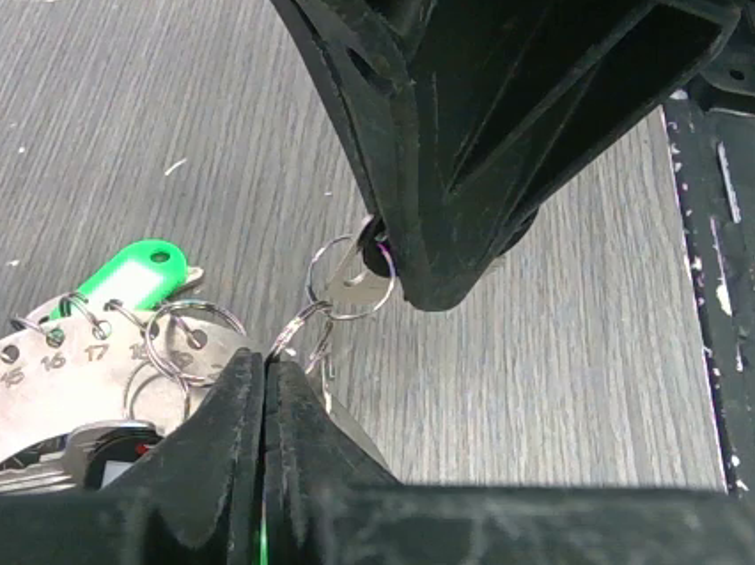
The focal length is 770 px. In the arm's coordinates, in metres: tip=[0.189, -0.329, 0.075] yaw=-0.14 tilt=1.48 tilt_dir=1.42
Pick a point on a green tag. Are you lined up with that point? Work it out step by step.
Green tag: pixel (142, 275)
Spot straight below the gripper: (263, 372)
Offset right in the image ~ -0.032 m
Offset up in the image ~ 0.057 m
Image right, in the arm's axes = (cos(yaw), sin(yaw)) = (cos(-0.14), sin(-0.14)) = (0.990, -0.140)
Image up, in the arm's axes = (-sin(yaw), cos(yaw)) = (0.140, 0.990)
Move = offset right * image right + offset up * image up = -0.032 * (0.990, -0.140) + 0.057 * (0.140, 0.990) = (-0.024, 0.061) m
Target = tip + move = (0.189, -0.329) + (-0.024, 0.061) = (0.165, -0.268) m
Length of the move = sqrt((-0.024)**2 + 0.061**2) = 0.066 m
Lined up (within 0.02 m)? 0.066 >= 0.02, so no
